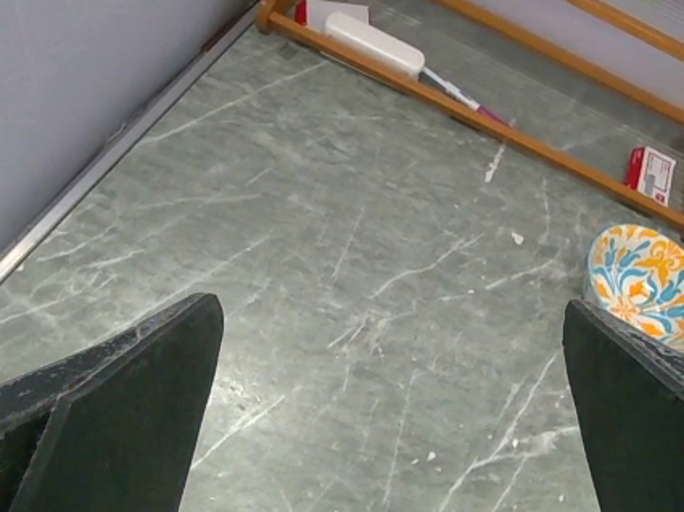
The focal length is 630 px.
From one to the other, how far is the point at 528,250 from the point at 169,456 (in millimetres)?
480

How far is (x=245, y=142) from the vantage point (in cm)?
54.7

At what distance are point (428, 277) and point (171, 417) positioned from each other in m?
0.406

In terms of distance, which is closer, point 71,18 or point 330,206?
point 71,18

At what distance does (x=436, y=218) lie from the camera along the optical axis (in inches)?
21.74

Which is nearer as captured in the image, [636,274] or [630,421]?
[630,421]

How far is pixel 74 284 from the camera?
0.446 meters

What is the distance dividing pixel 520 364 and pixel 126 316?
0.296 meters

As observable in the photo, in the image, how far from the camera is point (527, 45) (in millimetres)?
707

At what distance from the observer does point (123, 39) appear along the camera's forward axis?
0.476 metres

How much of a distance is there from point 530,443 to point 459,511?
7.8 centimetres

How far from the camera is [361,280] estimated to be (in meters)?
0.501

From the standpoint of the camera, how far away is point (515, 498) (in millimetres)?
436

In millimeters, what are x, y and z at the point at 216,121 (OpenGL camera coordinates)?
(-107, 116, -551)

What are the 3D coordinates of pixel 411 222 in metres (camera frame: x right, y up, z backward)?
(0.061, 0.029, -0.543)

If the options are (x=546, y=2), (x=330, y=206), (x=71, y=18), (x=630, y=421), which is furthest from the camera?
(x=546, y=2)

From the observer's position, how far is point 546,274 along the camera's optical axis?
548 millimetres

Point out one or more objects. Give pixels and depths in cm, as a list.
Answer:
- orange-and-blue bowl (651, 287): 54.5 cm
